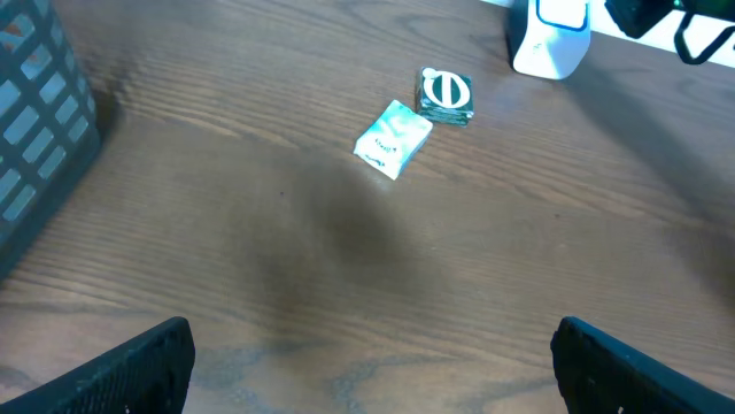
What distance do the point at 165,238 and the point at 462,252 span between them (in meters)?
0.27

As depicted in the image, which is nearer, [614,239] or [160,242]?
[160,242]

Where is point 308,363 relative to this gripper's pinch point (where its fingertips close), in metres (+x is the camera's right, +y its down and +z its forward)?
(-0.049, 0.090, 0.201)

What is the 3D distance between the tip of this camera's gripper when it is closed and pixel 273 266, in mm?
246

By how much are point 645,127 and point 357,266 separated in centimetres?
45.8

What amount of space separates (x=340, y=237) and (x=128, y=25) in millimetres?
345

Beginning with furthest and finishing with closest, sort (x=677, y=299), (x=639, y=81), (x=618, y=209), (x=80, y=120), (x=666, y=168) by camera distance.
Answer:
(x=639, y=81), (x=666, y=168), (x=618, y=209), (x=677, y=299), (x=80, y=120)

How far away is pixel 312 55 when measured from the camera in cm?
45.0

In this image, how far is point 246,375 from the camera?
0.932 ft

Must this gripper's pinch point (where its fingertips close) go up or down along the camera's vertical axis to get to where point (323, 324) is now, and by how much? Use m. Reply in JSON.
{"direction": "down", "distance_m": 0.064}

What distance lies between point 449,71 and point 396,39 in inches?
3.25

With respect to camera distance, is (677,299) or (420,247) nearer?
(420,247)

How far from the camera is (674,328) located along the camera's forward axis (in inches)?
14.76

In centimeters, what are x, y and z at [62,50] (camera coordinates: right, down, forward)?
(-21.1, -10.8, 25.2)

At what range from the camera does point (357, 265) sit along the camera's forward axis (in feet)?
1.12

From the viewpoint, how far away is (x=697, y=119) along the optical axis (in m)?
0.54

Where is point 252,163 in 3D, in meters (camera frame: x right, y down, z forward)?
(-0.117, -0.043, 0.367)

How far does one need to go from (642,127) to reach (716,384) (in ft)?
1.06

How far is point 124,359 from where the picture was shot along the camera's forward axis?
0.07 metres

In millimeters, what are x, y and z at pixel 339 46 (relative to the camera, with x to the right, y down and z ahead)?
(-39, -202, 466)

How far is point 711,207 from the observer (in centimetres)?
46.4

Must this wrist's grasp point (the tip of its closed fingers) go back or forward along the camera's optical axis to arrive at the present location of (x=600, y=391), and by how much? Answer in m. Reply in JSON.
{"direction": "back", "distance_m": 0.022}

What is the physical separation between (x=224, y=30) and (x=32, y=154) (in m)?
0.26

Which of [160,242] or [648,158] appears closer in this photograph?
[160,242]

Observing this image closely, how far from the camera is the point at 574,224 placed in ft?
1.34

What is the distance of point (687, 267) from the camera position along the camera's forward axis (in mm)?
413

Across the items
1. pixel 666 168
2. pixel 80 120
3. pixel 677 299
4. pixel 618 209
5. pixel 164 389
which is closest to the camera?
pixel 164 389
